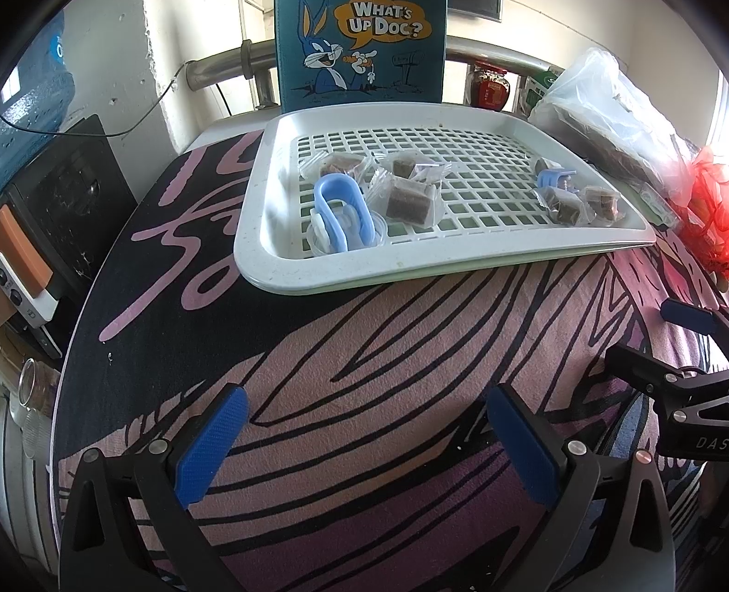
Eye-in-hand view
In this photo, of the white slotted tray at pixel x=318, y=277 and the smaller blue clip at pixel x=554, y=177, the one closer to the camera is the white slotted tray.
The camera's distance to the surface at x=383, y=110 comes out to 265 mm.
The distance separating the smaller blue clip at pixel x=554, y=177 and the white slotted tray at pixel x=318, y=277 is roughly 200 mm.
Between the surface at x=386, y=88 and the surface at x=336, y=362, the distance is 424 mm.
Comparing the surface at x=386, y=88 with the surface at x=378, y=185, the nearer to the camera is the surface at x=378, y=185.
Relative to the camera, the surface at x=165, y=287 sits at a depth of 148 mm.
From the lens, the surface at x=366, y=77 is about 340 mm away.
